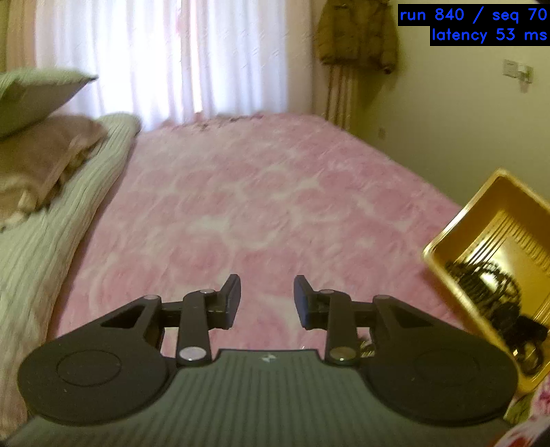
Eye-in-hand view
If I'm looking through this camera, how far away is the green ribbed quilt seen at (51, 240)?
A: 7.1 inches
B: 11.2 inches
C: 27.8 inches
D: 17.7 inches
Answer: B
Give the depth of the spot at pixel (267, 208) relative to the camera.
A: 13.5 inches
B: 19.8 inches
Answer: B
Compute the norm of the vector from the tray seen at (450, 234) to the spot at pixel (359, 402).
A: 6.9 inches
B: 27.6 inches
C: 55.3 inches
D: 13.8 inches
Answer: D
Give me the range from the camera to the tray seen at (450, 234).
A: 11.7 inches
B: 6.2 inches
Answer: A
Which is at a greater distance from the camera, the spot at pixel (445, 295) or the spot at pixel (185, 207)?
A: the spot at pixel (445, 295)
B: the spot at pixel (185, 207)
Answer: B
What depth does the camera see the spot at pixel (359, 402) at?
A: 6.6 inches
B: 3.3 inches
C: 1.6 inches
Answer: C
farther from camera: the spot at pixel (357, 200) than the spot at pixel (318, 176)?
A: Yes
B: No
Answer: B
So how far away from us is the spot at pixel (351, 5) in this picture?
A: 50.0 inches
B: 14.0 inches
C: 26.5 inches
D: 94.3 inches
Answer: A
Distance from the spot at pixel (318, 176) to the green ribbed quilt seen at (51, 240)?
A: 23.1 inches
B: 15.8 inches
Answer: A
